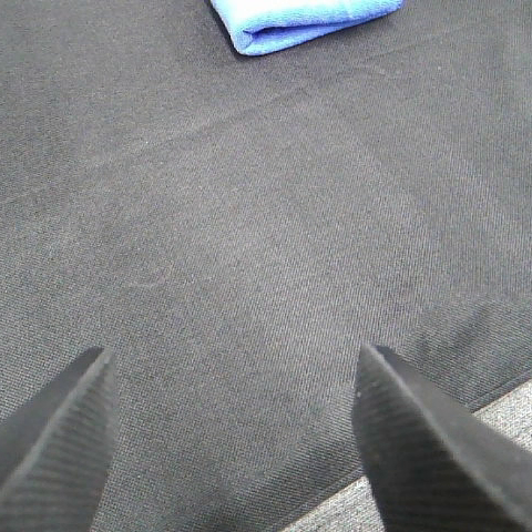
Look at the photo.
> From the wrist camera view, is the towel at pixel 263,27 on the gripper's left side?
no
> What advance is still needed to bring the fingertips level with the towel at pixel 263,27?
around 39.1 centimetres
